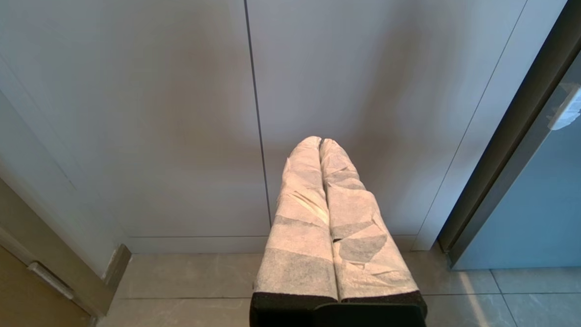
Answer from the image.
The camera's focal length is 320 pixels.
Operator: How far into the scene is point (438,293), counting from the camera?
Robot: About 97.6cm from the camera.
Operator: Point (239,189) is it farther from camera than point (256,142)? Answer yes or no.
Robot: yes
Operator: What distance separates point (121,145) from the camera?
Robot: Somewhere near 73.2cm.
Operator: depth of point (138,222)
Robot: Point (138,222) sits about 95.9cm away.
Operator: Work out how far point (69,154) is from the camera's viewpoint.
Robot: Somewhere near 74.7cm.
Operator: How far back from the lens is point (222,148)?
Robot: 74.6cm from the camera.
